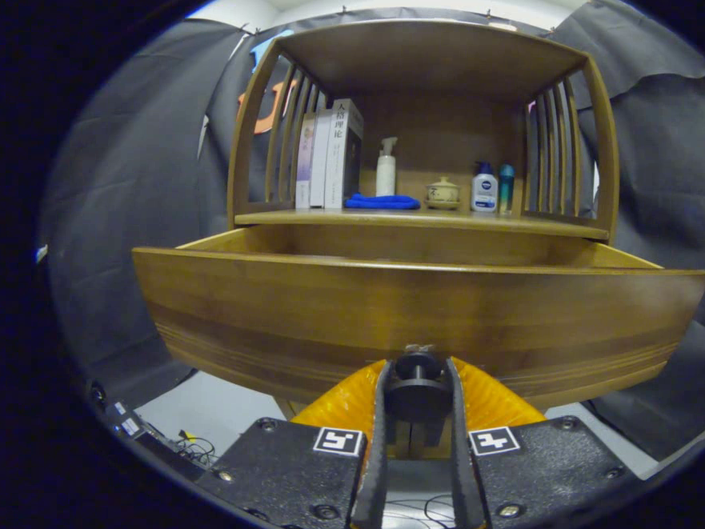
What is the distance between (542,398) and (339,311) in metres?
0.179

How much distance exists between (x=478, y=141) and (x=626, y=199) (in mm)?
576

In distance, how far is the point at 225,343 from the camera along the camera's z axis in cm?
18.6

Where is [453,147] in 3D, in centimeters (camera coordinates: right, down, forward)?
(23.0, -33.4, 53.8)

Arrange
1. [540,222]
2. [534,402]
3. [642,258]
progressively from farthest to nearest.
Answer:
1. [642,258]
2. [540,222]
3. [534,402]

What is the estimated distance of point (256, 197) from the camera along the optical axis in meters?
0.964

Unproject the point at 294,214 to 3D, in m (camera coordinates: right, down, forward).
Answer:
(-0.082, -0.074, 0.337)

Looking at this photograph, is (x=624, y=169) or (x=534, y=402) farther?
(x=624, y=169)

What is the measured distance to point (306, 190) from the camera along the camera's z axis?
0.506 m

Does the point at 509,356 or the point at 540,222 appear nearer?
the point at 509,356

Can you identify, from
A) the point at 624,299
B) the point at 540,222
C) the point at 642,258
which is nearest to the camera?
the point at 624,299

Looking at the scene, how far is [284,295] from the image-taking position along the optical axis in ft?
0.514

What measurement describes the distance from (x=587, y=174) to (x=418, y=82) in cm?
78.1

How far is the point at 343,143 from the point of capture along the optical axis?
1.498 ft

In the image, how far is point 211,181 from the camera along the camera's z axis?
982 mm

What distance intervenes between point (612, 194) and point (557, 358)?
277mm

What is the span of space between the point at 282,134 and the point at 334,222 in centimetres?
30.9

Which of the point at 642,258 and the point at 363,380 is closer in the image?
the point at 363,380

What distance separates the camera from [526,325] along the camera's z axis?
0.127 metres

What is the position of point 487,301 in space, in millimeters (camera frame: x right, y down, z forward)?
(74, 24, 129)

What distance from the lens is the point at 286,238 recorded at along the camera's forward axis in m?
0.421

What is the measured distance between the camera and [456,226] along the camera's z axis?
27.1cm

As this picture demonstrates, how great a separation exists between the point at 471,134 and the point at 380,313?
1.997 feet
